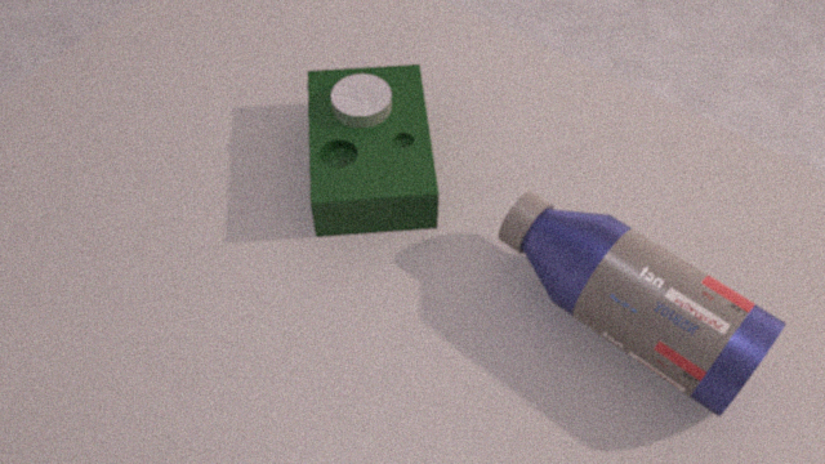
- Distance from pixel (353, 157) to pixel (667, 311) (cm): 18.3 centimetres
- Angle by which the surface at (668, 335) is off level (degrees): 51°
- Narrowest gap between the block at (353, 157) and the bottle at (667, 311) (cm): 3.7 centimetres
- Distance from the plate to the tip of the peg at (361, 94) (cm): 0.9 centimetres
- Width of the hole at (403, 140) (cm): 1.1 centimetres
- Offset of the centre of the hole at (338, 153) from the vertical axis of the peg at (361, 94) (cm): 3.8 centimetres
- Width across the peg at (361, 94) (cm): 3.3 centimetres
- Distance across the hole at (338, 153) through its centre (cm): 2.1 centimetres
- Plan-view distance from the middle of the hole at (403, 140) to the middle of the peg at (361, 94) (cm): 3.5 centimetres
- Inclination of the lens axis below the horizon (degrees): 54°
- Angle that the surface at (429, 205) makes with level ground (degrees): 90°
